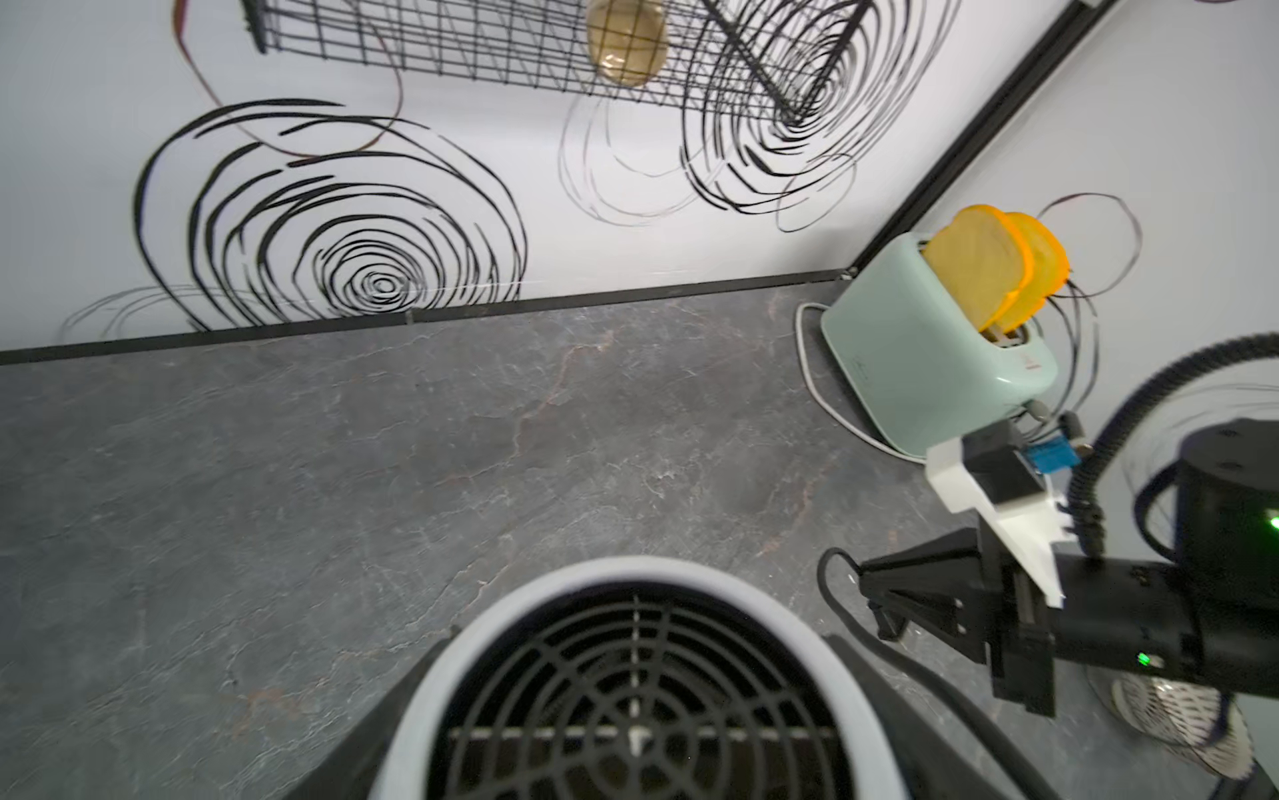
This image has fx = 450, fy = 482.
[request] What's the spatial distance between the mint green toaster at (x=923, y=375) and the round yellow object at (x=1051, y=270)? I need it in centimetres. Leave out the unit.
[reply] 14.4
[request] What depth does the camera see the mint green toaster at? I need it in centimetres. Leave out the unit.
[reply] 51.7
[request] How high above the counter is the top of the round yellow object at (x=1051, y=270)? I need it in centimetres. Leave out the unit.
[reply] 24.7
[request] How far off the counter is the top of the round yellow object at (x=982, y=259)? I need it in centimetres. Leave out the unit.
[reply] 23.8
